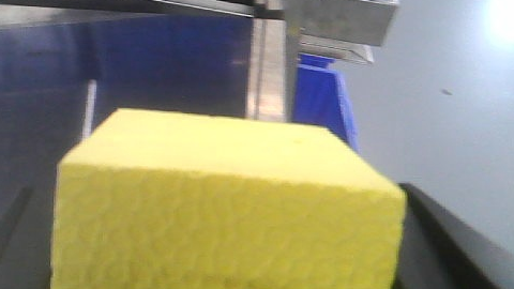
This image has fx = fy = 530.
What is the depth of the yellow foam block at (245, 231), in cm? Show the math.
Physical size ≈ 5.2 cm
Opposite edges: (54, 231), (401, 231)
Apparent size = 401 - 54 = 347 px
Depth = focal length × physical size / apparent size = 530 × 5.2 / 347 = 7.9 cm
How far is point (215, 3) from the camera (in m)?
0.69
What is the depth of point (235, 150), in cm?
9.0
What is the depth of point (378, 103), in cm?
171.4
